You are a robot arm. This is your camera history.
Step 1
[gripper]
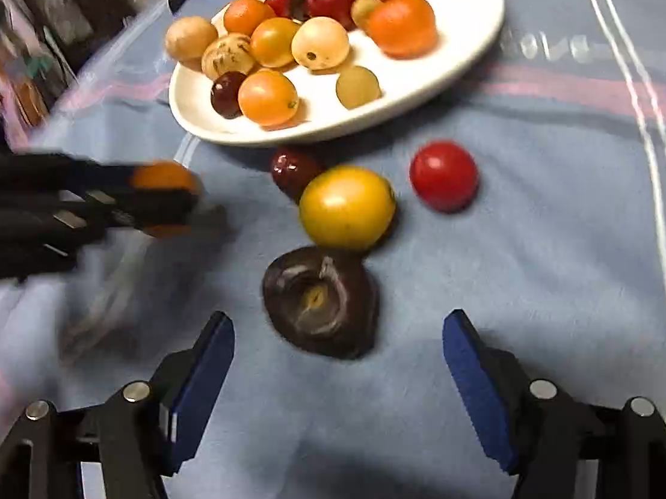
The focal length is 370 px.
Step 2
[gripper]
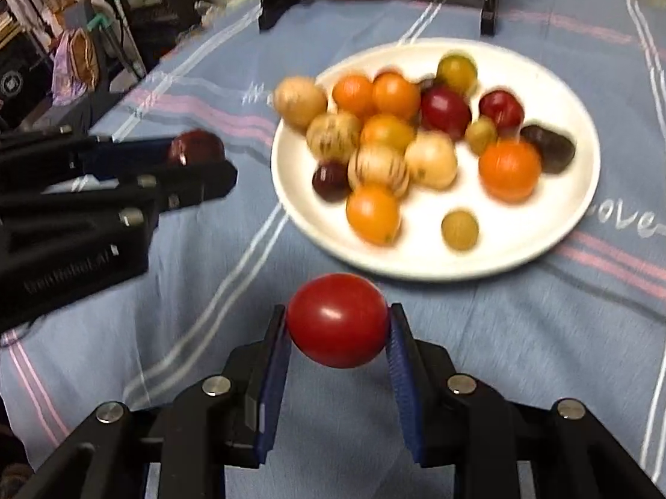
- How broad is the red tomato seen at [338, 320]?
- It measures about 0.030 meters.
